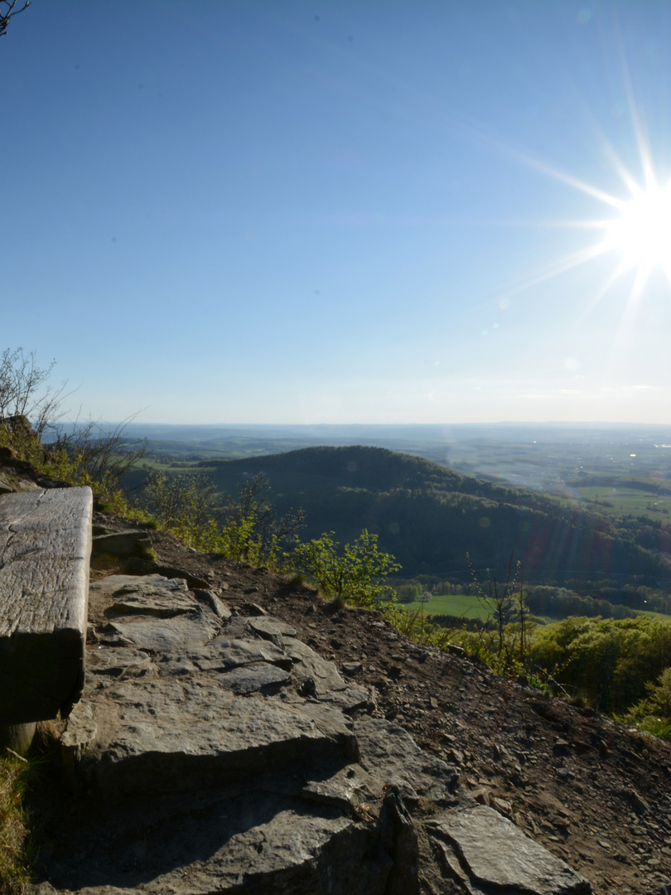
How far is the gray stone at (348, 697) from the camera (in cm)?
270.1
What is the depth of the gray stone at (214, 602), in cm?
356.4
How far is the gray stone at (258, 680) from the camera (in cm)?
258.0
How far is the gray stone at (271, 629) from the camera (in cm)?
345.3
